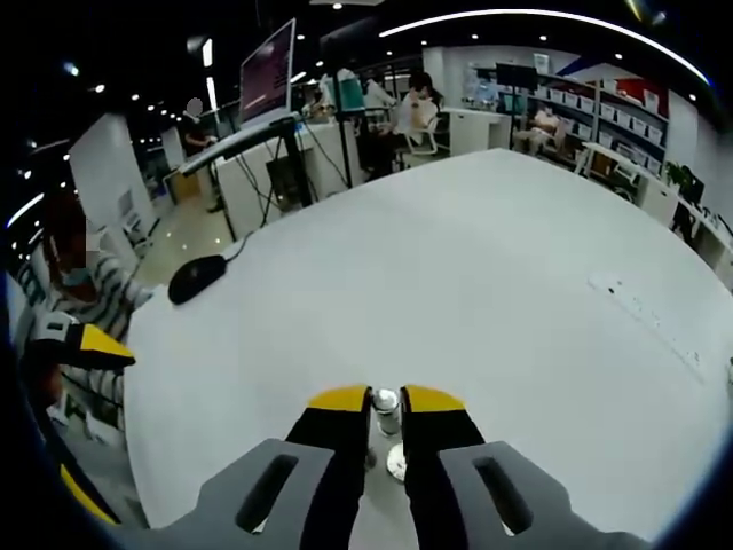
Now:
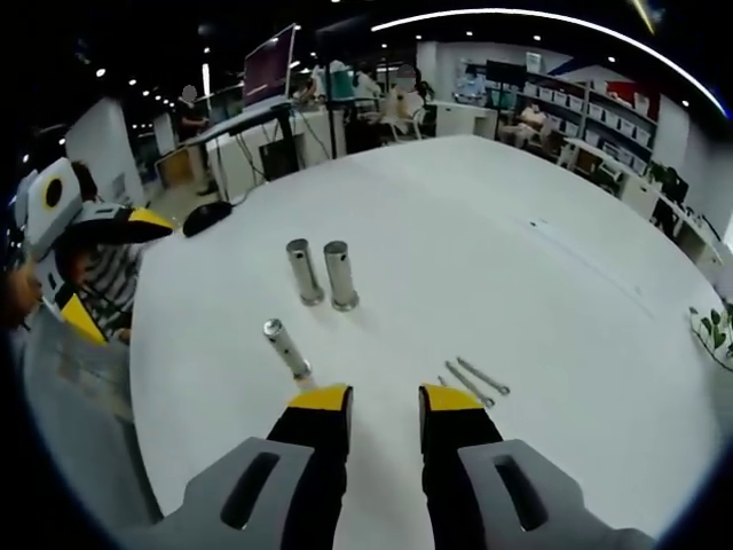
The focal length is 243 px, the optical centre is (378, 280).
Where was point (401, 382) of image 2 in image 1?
out of view
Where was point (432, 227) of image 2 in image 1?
[507, 315]
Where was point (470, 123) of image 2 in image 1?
[484, 130]
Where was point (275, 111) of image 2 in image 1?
[274, 128]
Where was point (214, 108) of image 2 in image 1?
[222, 122]
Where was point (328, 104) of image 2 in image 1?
[337, 115]
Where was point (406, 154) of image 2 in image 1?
[440, 179]
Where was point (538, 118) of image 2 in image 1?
[552, 122]
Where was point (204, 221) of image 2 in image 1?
[194, 286]
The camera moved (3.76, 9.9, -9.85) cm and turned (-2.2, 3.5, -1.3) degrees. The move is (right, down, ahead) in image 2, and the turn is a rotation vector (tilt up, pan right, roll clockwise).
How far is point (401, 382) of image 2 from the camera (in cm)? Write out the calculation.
Same point in image 1: out of view, so can't triangulate
Depth by eye ≈ 16.9 cm
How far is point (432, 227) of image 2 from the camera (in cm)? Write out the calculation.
Same point in image 1: (507, 315)
Lens distortion: too large to triangulate
Depth by eye ≈ 31.4 cm
